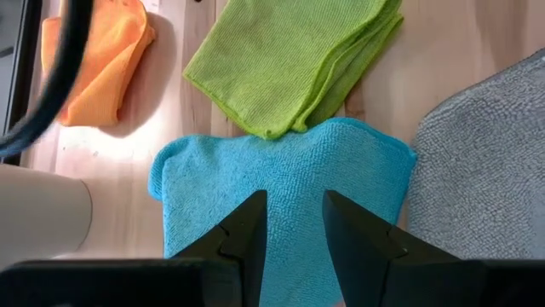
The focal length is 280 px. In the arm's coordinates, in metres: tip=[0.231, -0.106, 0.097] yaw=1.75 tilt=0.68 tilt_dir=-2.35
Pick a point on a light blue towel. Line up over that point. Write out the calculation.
Light blue towel: at (343, 158)
Going straight down, the gripper lands at: (349, 206)
Error right in the image ≈ 0.007 m (measured parallel to the ground, though from here the point appears left of the landing spot)
Error up in the image ≈ 0.028 m
Image right, in the arm's axes = (cos(yaw), sin(yaw)) = (cos(1.75), sin(1.75)) = (-0.178, 0.984)
Image up, in the arm's axes = (-sin(yaw), cos(yaw)) = (-0.984, -0.178)
Move = error right · image right + error up · image up = 0.007 · (-0.178, 0.984) + 0.028 · (-0.984, -0.178) = (-0.029, 0.002) m
Target = tip + move = (0.231, -0.106) + (-0.029, 0.002) = (0.202, -0.104) m
Distance to move = √((-0.029)² + 0.002²) = 0.029 m
Already lined up (within 0.02 m)? 0.029 ≥ 0.02, so no
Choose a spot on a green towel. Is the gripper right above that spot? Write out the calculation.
Green towel: at (288, 50)
Going straight down, the gripper lands at: (349, 206)
Error right in the image ≈ -0.034 m
Error up in the image ≈ 0.119 m
Image right, in the arm's axes = (cos(yaw), sin(yaw)) = (cos(1.75), sin(1.75)) = (-0.178, 0.984)
Image up, in the arm's axes = (-sin(yaw), cos(yaw)) = (-0.984, -0.178)
Move = error right · image right + error up · image up = -0.034 · (-0.178, 0.984) + 0.119 · (-0.984, -0.178) = (-0.111, -0.055) m
Target = tip + move = (0.231, -0.106) + (-0.111, -0.055) = (0.120, -0.161) m
Distance to move = √((-0.111)² + (-0.055)²) = 0.124 m
Lined up (within 0.02 m)? 0.124 ≥ 0.02, so no
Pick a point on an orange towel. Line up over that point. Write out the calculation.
Orange towel: at (122, 34)
Going straight down, the gripper lands at: (349, 206)
Error right in the image ≈ -0.240 m
Error up in the image ≈ 0.195 m
Image right, in the arm's axes = (cos(yaw), sin(yaw)) = (cos(1.75), sin(1.75)) = (-0.178, 0.984)
Image up, in the arm's axes = (-sin(yaw), cos(yaw)) = (-0.984, -0.178)
Move = error right · image right + error up · image up = -0.240 · (-0.178, 0.984) + 0.195 · (-0.984, -0.178) = (-0.149, -0.271) m
Target = tip + move = (0.231, -0.106) + (-0.149, -0.271) = (0.082, -0.377) m
Distance to move = √((-0.149)² + (-0.271)²) = 0.309 m
Already lined up (within 0.02 m)? 0.309 ≥ 0.02, so no
